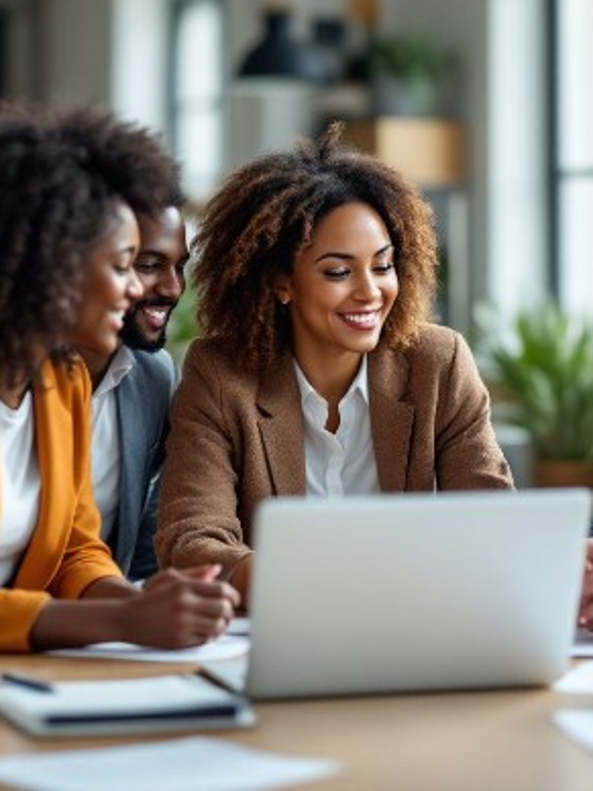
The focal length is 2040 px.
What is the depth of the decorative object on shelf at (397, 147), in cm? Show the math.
Opposite edges: (344, 137), (463, 137)
Actual size ≈ 39.6 cm
Size in pixels = 463 - 344 = 119 px
Depth = focal length · actual size / size in pixels = 2040 · 39.6 / 119 = 678.9 cm
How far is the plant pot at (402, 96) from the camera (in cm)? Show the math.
Opposite edges: (374, 94), (437, 97)
Actual size ≈ 21.0 cm
Size in pixels = √((437 - 374)² + (97 - 94)²) = 63 px
Depth = focal length · actual size / size in pixels = 2040 · 21.0 / 63 = 680.0 cm
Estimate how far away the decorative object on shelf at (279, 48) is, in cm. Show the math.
Opposite edges: (236, 72), (335, 71)
Actual size ≈ 32.0 cm
Size in pixels = √((335 - 236)² + (72 - 71)²) = 99 px
Depth = focal length · actual size / size in pixels = 2040 · 32.0 / 99 = 659.4 cm
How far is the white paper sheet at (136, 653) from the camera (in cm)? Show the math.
Opposite edges: (49, 654), (249, 641)
Actual size ≈ 21.3 cm
Size in pixels = √((249 - 49)² + (654 - 641)²) = 200 px
Depth = focal length · actual size / size in pixels = 2040 · 21.3 / 200 = 217.3 cm
